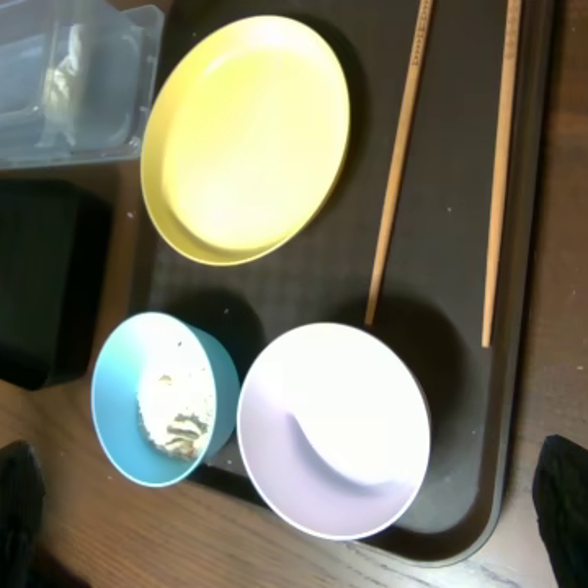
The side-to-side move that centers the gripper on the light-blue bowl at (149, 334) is 99 mm left.
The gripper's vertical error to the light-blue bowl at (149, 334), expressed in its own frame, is 126 mm down.
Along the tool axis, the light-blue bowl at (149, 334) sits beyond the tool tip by 281 mm.
